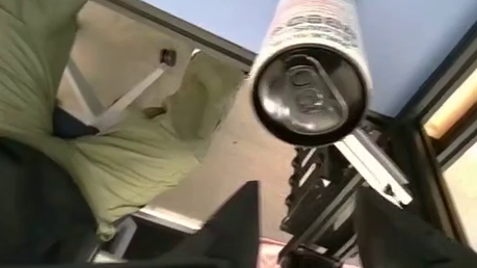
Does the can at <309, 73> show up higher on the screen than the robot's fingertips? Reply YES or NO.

YES.

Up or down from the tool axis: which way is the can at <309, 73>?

Up.

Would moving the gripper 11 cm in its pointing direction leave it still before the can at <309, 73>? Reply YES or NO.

NO.

